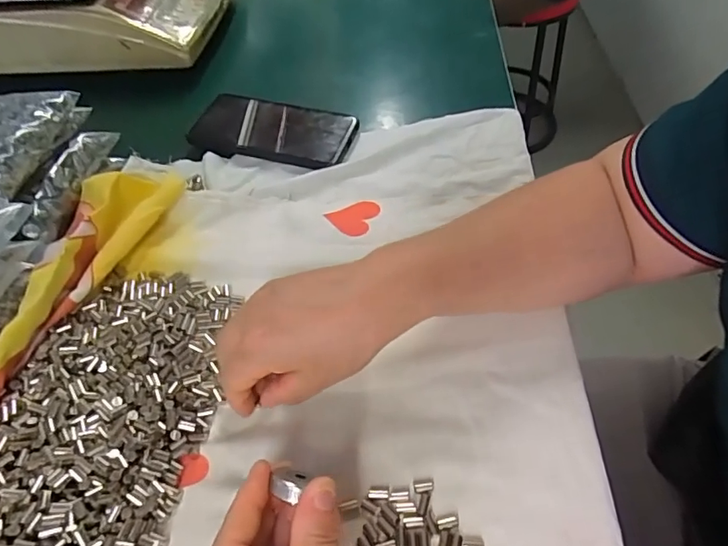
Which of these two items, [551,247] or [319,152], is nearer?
[551,247]

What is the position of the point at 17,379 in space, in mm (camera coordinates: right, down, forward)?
(-229, 70, 330)

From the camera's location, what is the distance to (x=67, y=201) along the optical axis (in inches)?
16.22

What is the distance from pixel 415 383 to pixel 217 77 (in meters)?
0.525

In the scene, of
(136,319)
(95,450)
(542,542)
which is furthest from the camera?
(136,319)

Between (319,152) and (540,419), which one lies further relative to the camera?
(319,152)

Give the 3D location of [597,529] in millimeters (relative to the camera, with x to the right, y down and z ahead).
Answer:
(123, 136, 264)

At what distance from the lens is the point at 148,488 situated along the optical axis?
0.945ft

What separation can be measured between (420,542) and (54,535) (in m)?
0.195

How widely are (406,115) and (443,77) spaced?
0.309ft

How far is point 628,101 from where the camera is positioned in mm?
1985

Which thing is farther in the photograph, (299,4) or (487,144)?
(299,4)

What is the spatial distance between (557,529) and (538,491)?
0.020 metres

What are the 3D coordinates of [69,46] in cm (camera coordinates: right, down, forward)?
(-33.8, -25.9, 57.3)

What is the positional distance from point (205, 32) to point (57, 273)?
1.294ft

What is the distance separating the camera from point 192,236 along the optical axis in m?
0.421

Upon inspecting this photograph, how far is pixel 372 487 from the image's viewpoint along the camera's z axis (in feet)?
0.932

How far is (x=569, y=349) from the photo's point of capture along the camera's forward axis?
0.331 meters

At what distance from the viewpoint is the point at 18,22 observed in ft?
1.842

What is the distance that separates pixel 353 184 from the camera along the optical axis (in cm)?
45.4

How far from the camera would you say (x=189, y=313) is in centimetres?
37.1

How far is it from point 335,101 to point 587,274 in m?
0.371

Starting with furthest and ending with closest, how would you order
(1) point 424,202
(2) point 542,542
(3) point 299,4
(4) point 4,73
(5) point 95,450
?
(3) point 299,4 > (4) point 4,73 > (1) point 424,202 > (5) point 95,450 > (2) point 542,542
